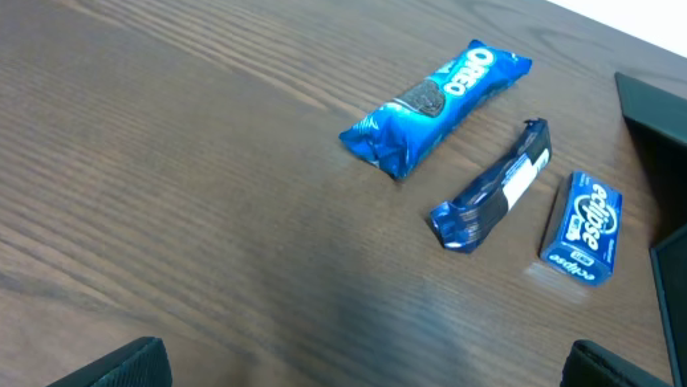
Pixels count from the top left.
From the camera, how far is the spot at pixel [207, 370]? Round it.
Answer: Approx. 0.19 meters
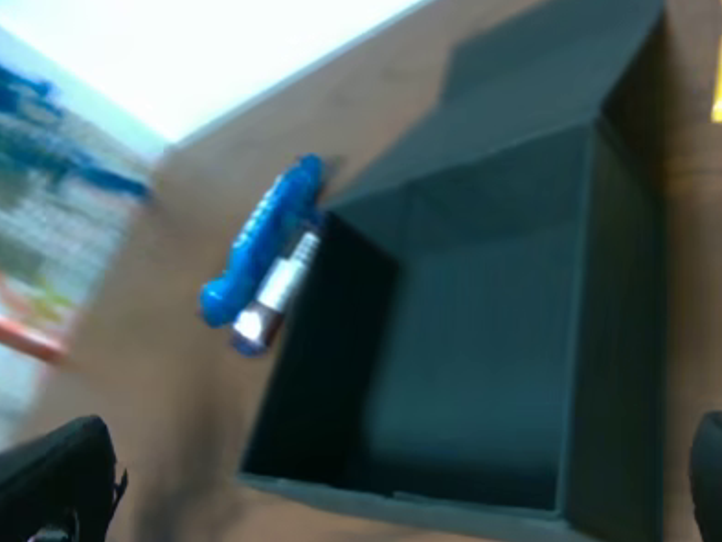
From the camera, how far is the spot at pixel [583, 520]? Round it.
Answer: Approx. 0.20 meters
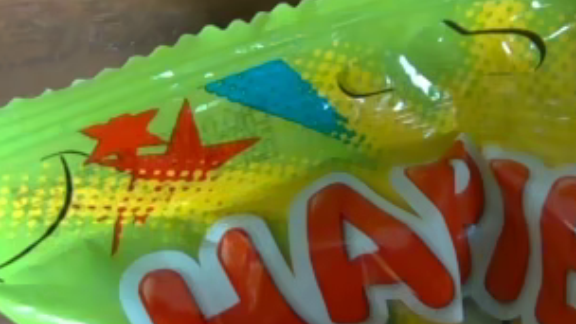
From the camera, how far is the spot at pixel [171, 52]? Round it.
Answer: Approx. 0.10 meters
